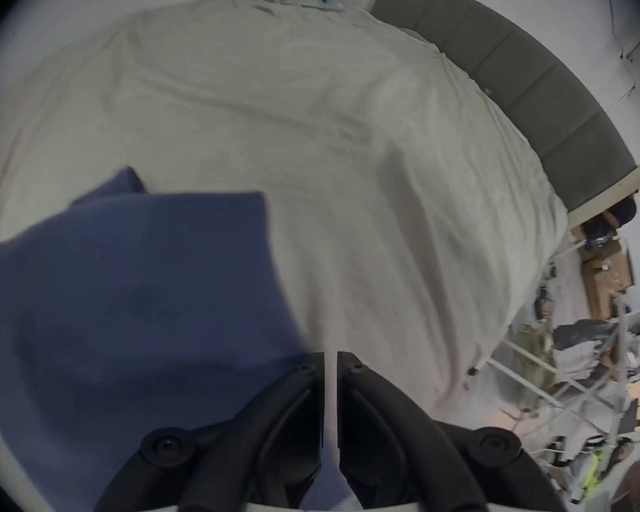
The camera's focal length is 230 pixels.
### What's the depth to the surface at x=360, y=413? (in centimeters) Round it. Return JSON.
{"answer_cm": 7}

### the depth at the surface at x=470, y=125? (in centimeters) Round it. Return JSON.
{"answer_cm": 31}

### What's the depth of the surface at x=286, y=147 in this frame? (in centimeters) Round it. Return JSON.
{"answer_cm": 16}

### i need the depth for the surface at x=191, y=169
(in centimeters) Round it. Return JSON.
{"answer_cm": 13}

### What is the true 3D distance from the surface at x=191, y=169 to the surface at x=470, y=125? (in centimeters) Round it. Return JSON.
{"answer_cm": 44}

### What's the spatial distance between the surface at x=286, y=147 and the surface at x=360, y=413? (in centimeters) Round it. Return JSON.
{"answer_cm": 17}

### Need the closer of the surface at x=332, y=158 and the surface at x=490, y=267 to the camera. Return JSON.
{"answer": "surface at x=332, y=158"}

